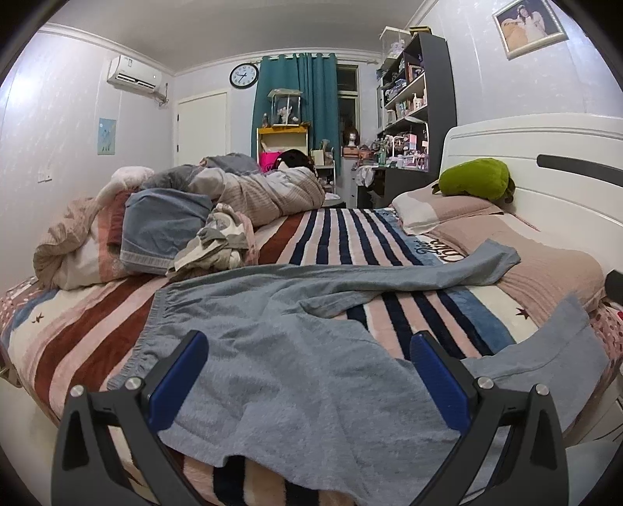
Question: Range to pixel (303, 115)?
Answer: 2.62 m

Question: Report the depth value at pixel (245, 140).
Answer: 2.87 m

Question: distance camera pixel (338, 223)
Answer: 1.10 m

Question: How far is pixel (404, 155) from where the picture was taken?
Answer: 2.01 m

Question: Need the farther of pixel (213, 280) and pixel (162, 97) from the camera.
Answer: pixel (162, 97)

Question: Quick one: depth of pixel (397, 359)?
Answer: 0.26 m

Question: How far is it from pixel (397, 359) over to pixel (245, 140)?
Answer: 3.31 m

